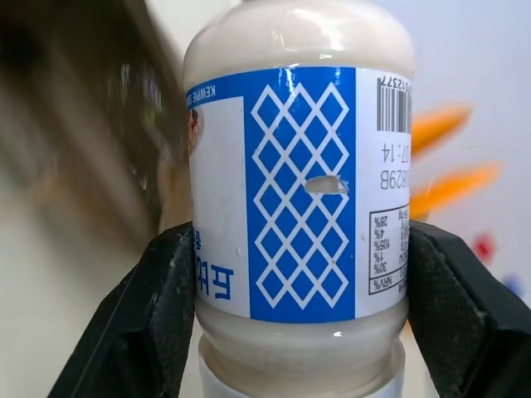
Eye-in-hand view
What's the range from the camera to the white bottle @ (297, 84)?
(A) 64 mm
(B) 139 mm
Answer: A
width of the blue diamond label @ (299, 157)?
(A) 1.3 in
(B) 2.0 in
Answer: B
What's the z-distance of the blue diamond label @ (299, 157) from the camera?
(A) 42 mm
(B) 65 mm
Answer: B
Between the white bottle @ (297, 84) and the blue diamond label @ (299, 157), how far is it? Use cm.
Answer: 1.4 cm
